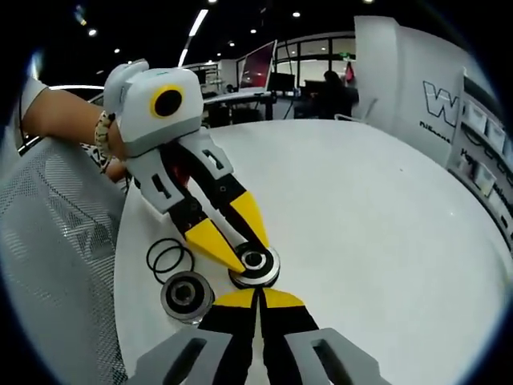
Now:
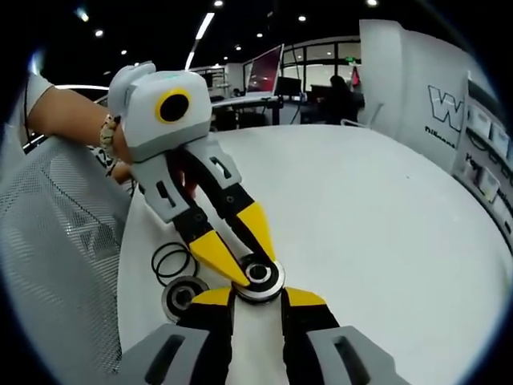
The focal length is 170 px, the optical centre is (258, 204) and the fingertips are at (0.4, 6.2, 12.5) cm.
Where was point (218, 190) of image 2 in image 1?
[211, 181]
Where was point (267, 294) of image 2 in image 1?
[263, 280]
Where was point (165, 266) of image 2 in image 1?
[162, 262]
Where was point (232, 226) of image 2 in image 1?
[226, 216]
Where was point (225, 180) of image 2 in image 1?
[218, 171]
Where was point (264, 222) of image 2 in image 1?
[257, 210]
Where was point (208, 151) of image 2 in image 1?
[200, 144]
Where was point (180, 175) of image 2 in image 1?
[174, 167]
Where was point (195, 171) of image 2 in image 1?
[188, 163]
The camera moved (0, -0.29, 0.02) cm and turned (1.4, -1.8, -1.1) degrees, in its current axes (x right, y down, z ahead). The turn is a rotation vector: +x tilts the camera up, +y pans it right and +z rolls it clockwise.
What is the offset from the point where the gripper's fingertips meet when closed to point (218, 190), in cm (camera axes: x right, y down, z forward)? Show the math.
Same point in image 1: (211, 181)
Lens distortion: small
Without the rotation = (211, 181) rotated by (-1.4, 1.8, 1.1) degrees = (217, 185)
Shift in y = 185 − 190 = -5 px, too small to triangulate
Depth ≈ 13.2 cm
Right of the camera = (x − centre x) × depth ÷ focal length = (218 − 258) × 13.2 ÷ 170 = -3.1 cm
Down from the camera = (y − centre y) × depth ÷ focal length = (190 − 204) × 13.2 ÷ 170 = -1.1 cm
Offset = (right, down, depth) − fingertips = (-3.1, -1.1, 13.2) − (0.4, 6.2, 12.5) = (-3.5, -7.3, 0.7) cm
Between the fingers? no
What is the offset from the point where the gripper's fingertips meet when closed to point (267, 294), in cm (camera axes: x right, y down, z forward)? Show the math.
Same point in image 1: (263, 280)
Lens distortion: small
Without the rotation = (263, 280) rotated by (-1.4, 1.8, 1.1) degrees = (267, 285)
Shift in y = 285 − 294 = -9 px, too small to triangulate
Depth ≈ 11.0 cm
Right of the camera ≈ 0.7 cm
Down from the camera ≈ 6.4 cm
Offset = (right, down, depth) − fingertips = (0.7, 6.4, 11.0) − (0.4, 6.2, 12.5) = (0.3, 0.2, -1.5) cm
Between the fingers? yes
